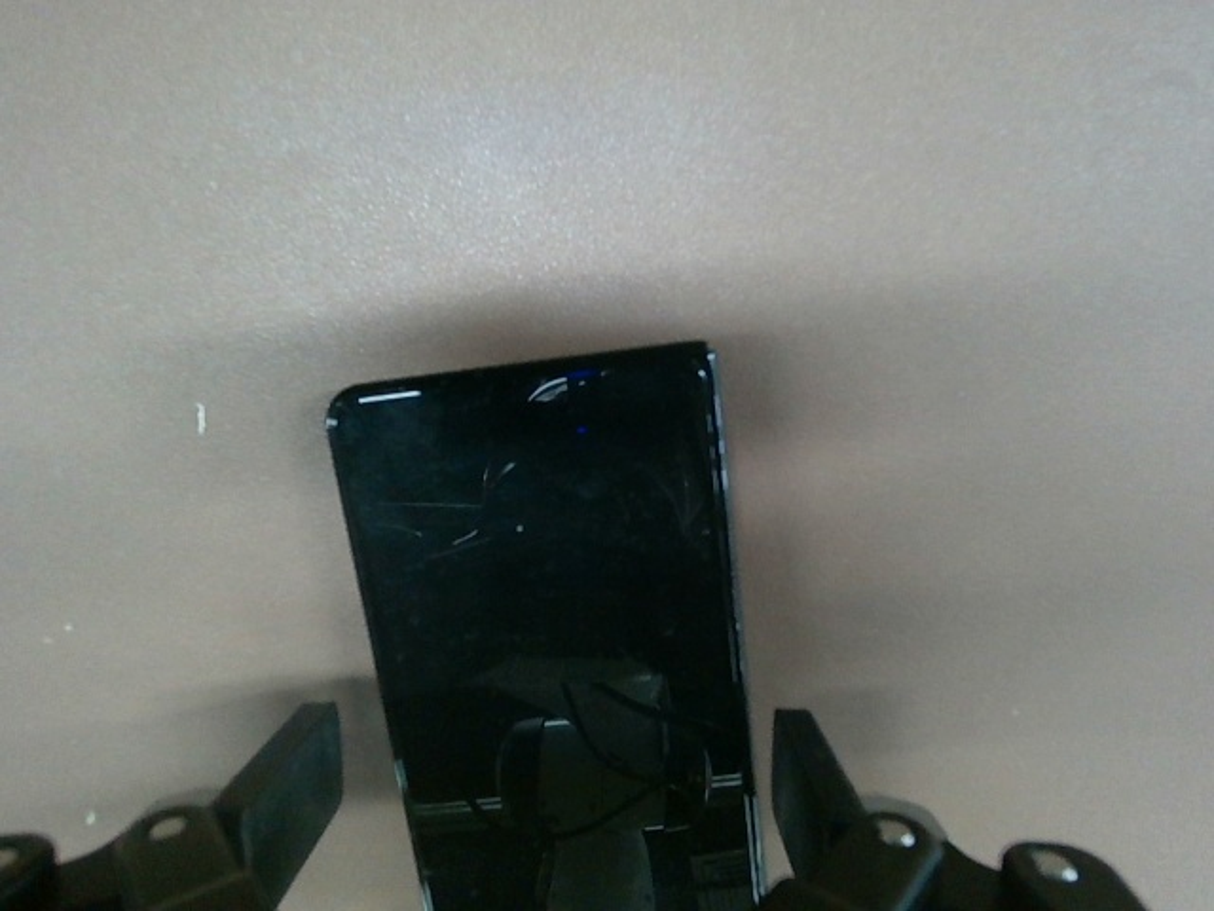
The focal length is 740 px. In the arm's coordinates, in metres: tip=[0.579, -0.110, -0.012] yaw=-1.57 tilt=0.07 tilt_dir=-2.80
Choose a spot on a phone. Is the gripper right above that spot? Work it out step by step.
Phone: pixel (541, 570)
Spot straight below the gripper: (563, 725)
Offset right in the image ≈ -0.002 m
Offset up in the image ≈ 0.046 m
Image right, in the arm's axes = (cos(yaw), sin(yaw)) = (cos(-1.57), sin(-1.57)) = (0.001, -1.000)
Image up, in the arm's axes = (-sin(yaw), cos(yaw)) = (1.000, 0.001)
Move = offset right · image right + offset up · image up = -0.002 · (0.001, -1.000) + 0.046 · (1.000, 0.001) = (0.046, 0.002) m
Target = tip + move = (0.579, -0.110) + (0.046, 0.002) = (0.625, -0.108) m
Distance to move = √(0.046² + 0.002²) = 0.046 m
Lined up (within 0.02 m)? 0.046 ≥ 0.02, so no
